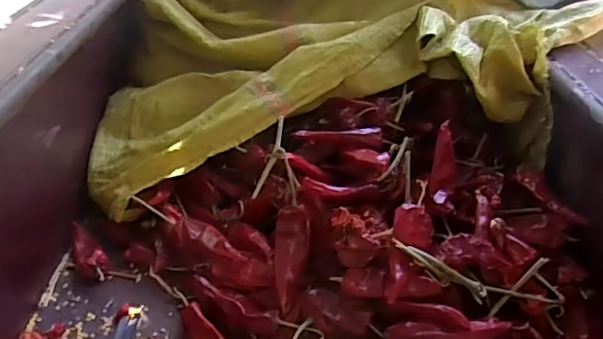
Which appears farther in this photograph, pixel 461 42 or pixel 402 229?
pixel 461 42

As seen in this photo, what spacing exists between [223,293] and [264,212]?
0.330 ft

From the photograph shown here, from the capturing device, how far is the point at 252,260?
516 mm

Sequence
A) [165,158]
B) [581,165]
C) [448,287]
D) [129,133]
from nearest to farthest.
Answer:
[448,287] < [581,165] < [165,158] < [129,133]

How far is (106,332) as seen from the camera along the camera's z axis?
498mm

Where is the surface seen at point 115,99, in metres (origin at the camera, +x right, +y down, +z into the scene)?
(-0.246, -0.093, 0.683)

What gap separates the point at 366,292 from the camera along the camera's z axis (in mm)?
470

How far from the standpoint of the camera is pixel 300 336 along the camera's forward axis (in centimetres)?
49.1

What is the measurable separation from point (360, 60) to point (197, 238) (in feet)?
0.90

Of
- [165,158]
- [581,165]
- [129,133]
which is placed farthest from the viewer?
[129,133]

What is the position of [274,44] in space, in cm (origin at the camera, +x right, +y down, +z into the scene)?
(-3.3, -15.2, 63.2)

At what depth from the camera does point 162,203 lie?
1.909 feet

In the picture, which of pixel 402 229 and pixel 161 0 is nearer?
pixel 402 229

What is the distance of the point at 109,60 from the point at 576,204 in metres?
0.58

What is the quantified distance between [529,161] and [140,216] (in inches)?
18.01

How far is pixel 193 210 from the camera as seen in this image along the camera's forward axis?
0.59m

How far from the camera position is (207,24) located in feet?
2.31

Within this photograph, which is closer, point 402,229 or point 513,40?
point 402,229

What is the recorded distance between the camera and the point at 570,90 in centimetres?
51.6

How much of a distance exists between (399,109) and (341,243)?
191mm

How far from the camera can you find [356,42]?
0.60 m

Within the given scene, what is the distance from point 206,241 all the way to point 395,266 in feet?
0.65

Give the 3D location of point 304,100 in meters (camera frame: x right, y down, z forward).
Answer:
(0.003, -0.079, 0.601)
